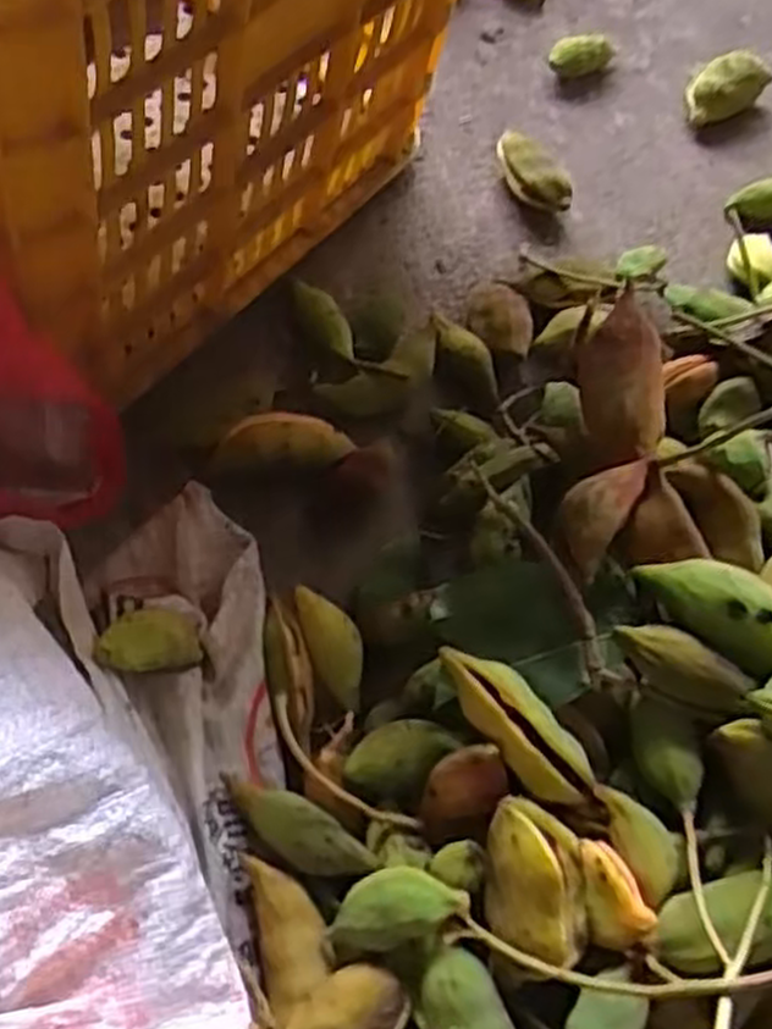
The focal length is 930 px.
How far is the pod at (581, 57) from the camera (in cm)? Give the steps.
Endpoints: (547, 63), (616, 50)
Real size ≈ 5.6 cm
Size in the image = √((616 - 547)² + (63 - 50)²) = 70 px
Depth = focal length × real size / size in the image = 930 × 5.6 / 70 = 74.4 cm
